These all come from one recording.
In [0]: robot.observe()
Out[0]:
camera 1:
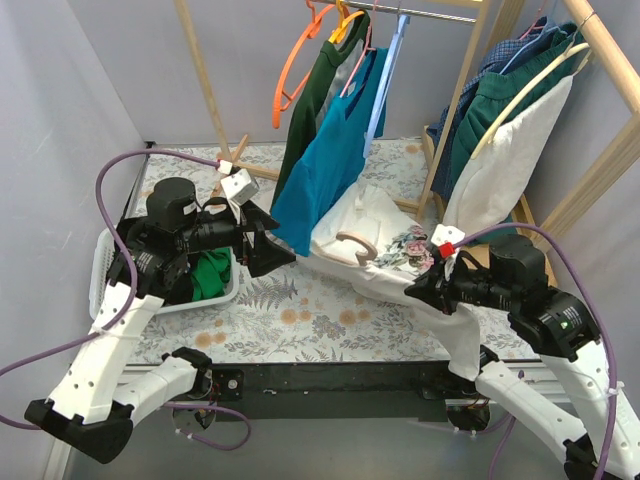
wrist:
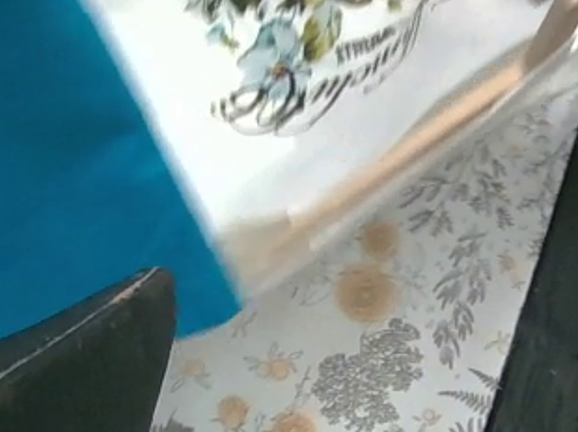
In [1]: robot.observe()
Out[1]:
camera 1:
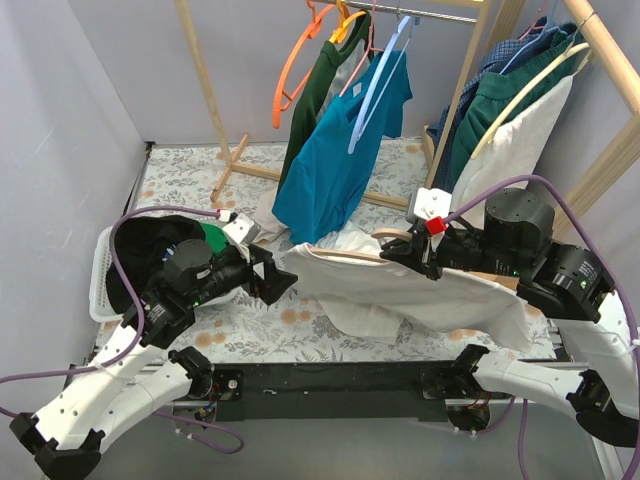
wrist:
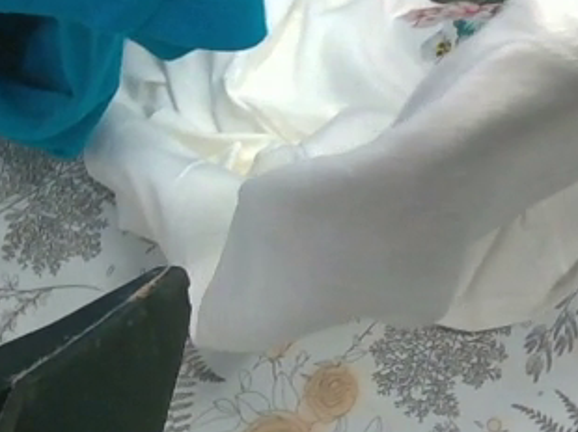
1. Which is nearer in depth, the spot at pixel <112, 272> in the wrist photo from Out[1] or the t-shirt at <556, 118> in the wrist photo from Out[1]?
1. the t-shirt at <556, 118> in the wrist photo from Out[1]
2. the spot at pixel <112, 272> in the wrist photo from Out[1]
1
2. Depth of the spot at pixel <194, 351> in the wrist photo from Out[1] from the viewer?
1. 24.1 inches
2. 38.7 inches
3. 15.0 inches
3
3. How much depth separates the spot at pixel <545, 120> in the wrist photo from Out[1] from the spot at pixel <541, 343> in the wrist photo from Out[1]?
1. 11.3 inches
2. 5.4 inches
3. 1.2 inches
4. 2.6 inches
1
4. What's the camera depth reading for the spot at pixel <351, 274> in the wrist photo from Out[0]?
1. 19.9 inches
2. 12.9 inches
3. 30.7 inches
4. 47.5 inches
1
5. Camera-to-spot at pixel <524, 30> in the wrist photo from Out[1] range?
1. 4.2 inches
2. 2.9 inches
1
